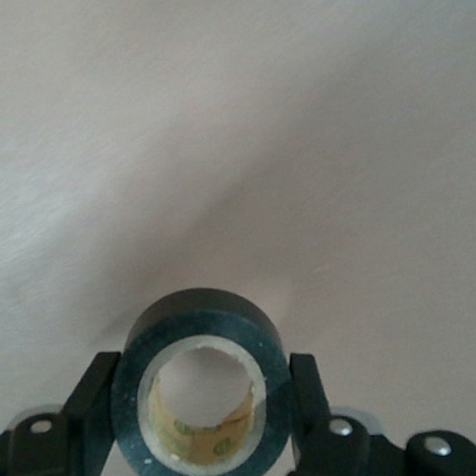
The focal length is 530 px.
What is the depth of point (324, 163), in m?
0.177
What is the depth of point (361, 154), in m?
0.178
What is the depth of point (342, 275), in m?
0.185
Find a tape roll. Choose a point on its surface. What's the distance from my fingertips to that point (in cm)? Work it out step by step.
Where the fingertips would meet: at (203, 403), depth: about 16.4 cm
Tape roll: at (188, 460), depth: about 14.3 cm
Ahead = object depth - fingertip depth = 14.3 - 16.4 = -2.1 cm
Right of the fingertips: about -0.3 cm
Down from the fingertips: about 0.8 cm
Total distance = sqrt(ahead^2 + right^2 + down^2) = sqrt((-2.1)^2 + (-0.3)^2 + 0.8^2) = 2.3 cm
